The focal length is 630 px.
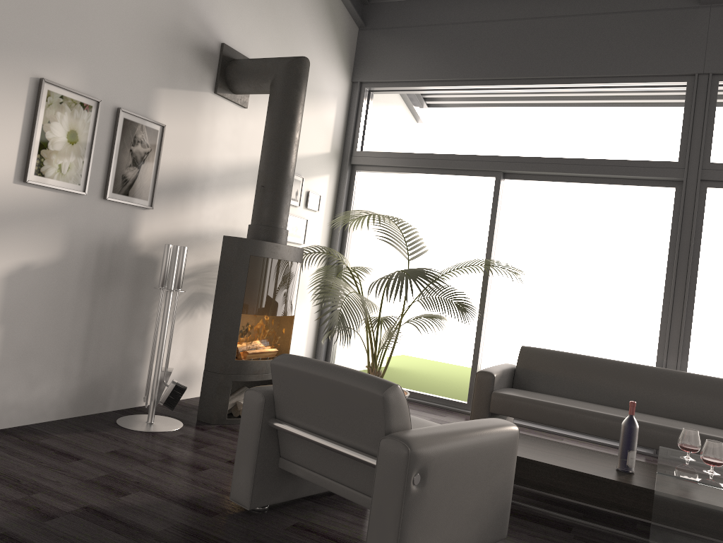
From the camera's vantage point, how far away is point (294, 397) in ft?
8.65

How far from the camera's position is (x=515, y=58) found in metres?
5.73

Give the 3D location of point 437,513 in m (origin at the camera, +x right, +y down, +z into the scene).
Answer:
(0.28, 0.98, 2.30)

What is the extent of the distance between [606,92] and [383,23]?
8.60 feet

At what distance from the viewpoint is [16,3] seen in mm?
3260

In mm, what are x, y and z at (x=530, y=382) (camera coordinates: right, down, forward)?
(1328, 1058, 4914)

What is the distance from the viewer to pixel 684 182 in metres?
5.01

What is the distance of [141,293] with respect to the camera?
422 cm

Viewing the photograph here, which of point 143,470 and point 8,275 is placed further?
point 8,275

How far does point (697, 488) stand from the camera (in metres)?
2.93

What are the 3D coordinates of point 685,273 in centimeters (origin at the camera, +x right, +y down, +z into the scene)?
(257, 21, 496)

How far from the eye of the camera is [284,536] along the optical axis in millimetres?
2545

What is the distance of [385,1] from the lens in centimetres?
639

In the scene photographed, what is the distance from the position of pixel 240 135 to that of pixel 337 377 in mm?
3026

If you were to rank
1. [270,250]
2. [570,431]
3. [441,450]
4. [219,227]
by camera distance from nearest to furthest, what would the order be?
[441,450] < [270,250] < [219,227] < [570,431]

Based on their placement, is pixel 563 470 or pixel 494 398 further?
pixel 494 398

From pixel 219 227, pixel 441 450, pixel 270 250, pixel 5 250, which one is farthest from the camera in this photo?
pixel 219 227

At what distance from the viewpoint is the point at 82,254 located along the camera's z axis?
3.78m

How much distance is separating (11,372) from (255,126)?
2609 mm

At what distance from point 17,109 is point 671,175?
4693 millimetres

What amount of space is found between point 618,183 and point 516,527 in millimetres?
3380

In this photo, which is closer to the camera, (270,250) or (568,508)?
(568,508)

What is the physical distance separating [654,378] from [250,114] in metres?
3.69
